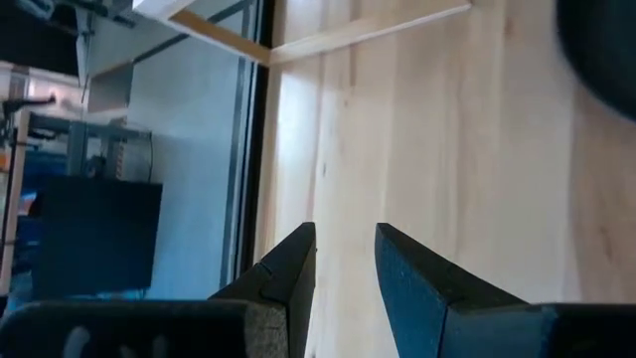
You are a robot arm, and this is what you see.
Give an estimate of the distance between point (291, 183) and point (384, 59). In m, please. Answer in JSON. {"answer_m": 0.169}
depth from camera for point (316, 43)
In m, please. Answer in JSON. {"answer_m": 0.365}
Checking: how far is point (316, 43) from point (536, 210)? In m, please. Answer in JSON. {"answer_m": 0.275}
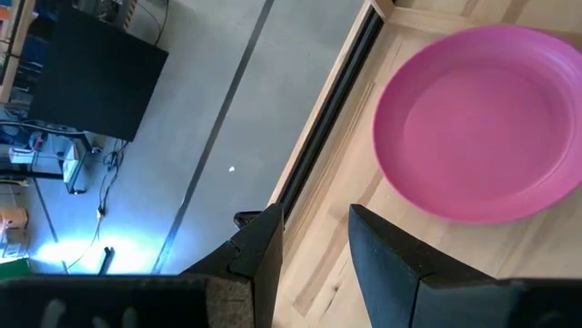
Give an estimate of the distance between point (490, 169) and point (53, 67). In m, please. Answer in JSON. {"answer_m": 2.601}
depth from camera for point (457, 231)
In m, please. Answer in JSON. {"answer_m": 0.304}
Checking: how far is point (52, 113) from point (457, 231)? In m, please. Answer in JSON. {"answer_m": 2.668}
